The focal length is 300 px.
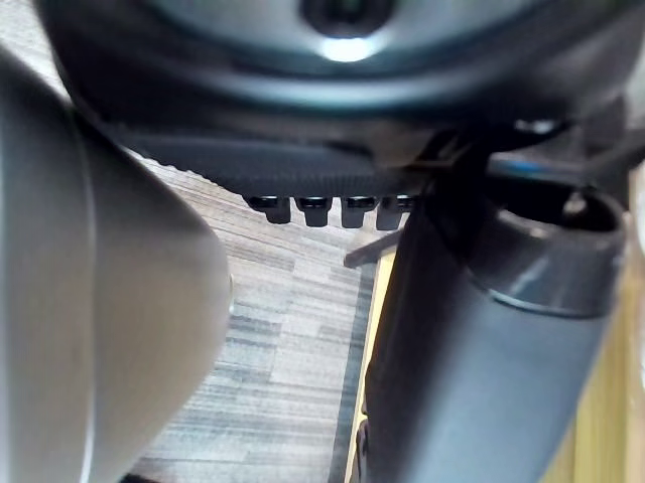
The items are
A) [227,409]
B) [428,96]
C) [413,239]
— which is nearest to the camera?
[428,96]

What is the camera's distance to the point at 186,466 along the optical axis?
44.2cm

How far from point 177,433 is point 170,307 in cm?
45.6

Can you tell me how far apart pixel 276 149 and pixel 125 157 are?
5.3 centimetres

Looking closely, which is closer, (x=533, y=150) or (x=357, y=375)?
(x=533, y=150)

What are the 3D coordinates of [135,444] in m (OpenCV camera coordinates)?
(-0.067, 0.065, 0.101)

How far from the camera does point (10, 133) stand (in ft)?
0.15

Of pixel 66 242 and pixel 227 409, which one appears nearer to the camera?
pixel 66 242

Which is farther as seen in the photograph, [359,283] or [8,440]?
[359,283]

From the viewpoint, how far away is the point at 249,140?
51 mm

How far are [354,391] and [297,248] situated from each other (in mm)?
283

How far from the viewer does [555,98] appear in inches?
1.71

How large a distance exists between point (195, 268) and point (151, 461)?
0.47 m

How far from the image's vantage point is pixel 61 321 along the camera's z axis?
62mm

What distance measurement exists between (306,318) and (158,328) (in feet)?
1.46

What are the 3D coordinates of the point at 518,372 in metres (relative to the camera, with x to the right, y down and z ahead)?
(0.029, 0.018, 0.046)

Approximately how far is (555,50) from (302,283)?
51.7 cm

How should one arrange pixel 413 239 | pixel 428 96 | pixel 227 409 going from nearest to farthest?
1. pixel 428 96
2. pixel 413 239
3. pixel 227 409

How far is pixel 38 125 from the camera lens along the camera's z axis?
47 mm

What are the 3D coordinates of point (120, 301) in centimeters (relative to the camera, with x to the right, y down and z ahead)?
(-5.5, 1.2, 7.8)

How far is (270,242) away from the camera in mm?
529

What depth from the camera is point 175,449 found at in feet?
1.45

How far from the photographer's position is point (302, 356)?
524mm
